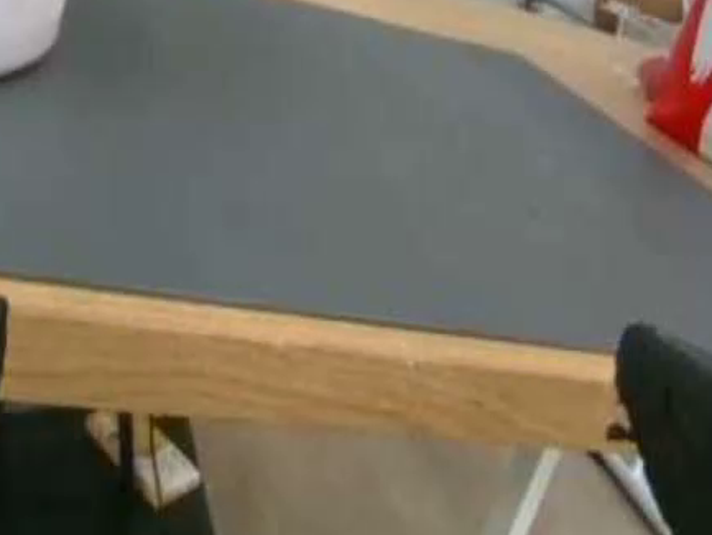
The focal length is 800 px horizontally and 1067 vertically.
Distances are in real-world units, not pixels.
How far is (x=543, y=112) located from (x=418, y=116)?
0.126 m

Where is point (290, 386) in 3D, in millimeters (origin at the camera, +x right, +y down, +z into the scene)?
(-22, 29, 261)

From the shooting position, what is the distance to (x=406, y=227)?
1.117 feet

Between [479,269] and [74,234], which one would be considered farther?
[479,269]

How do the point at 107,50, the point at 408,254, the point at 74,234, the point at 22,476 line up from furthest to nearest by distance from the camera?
the point at 22,476
the point at 107,50
the point at 408,254
the point at 74,234

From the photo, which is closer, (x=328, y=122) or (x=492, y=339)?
(x=492, y=339)

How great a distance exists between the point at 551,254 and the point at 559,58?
0.419m

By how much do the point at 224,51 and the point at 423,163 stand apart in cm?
13.1

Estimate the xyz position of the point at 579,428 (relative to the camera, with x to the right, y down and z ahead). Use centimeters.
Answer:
(8.1, 4.5, 30.5)

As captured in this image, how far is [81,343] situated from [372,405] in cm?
9.9

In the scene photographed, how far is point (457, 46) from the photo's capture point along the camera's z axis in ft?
2.128

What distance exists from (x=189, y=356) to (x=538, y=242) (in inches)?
7.33

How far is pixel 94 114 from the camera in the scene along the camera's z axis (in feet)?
1.089

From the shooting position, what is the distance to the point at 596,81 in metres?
0.708

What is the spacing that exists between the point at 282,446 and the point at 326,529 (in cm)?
20.1

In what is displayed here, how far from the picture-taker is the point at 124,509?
128.7 cm

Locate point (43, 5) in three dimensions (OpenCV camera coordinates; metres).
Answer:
(-0.132, -0.083, 0.329)

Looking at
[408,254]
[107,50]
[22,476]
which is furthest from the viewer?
[22,476]

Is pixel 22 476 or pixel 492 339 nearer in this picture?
pixel 492 339

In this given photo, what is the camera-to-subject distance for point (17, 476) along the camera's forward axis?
1262mm

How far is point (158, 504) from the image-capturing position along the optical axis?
1.316 m

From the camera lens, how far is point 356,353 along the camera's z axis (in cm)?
26.4

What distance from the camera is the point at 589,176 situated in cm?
46.8
